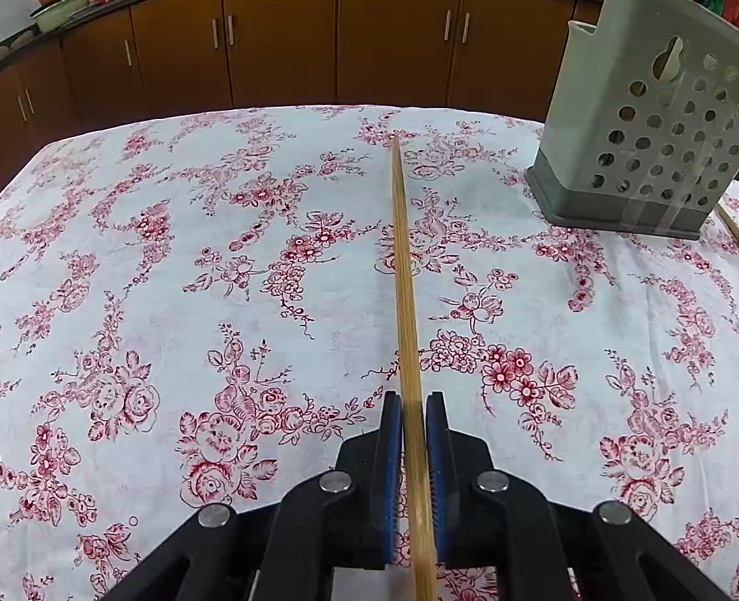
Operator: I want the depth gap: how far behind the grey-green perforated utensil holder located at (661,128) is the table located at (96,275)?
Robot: Compared with the grey-green perforated utensil holder located at (661,128), the table located at (96,275) is farther from the lens by 2.8 centimeters.
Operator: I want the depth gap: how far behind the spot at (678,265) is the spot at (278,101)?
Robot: Compared with the spot at (678,265), the spot at (278,101) is farther from the lens by 107.3 centimeters.
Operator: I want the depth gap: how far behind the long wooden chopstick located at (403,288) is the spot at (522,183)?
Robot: Compared with the long wooden chopstick located at (403,288), the spot at (522,183) is farther from the lens by 6.7 centimeters.
